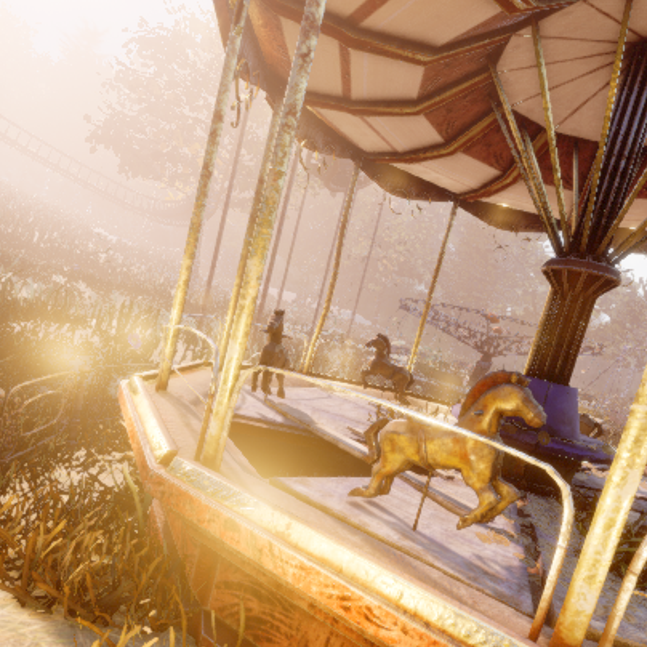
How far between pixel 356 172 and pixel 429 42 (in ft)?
11.0

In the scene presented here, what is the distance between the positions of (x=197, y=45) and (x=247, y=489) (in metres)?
45.4

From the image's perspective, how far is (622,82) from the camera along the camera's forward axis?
526 cm

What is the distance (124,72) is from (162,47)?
563cm

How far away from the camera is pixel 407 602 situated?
182 cm

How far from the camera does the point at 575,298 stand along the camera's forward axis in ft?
16.8

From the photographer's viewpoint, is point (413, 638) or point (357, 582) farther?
point (357, 582)

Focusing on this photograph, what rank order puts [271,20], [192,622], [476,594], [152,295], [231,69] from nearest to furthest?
[476,594] → [192,622] → [231,69] → [271,20] → [152,295]

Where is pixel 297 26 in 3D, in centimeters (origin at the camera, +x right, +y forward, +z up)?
(-24, 492, 257)

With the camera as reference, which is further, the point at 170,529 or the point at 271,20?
the point at 271,20

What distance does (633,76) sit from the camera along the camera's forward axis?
17.0 ft

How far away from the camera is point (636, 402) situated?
69.5 inches

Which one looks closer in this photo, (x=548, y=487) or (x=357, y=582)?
(x=357, y=582)

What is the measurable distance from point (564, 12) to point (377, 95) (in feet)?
6.13

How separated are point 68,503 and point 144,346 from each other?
6636 millimetres

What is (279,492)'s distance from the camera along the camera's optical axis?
272 cm

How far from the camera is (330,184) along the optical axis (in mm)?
26479

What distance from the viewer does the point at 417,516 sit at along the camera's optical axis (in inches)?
113

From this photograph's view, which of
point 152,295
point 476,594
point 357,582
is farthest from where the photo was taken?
point 152,295

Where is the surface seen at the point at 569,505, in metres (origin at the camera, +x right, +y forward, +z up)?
(0.88, 1.78, -0.66)

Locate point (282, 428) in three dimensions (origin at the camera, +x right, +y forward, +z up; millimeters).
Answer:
(-394, 4785, -1025)

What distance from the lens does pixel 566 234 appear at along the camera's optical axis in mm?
5075

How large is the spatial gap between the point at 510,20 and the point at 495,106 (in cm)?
145
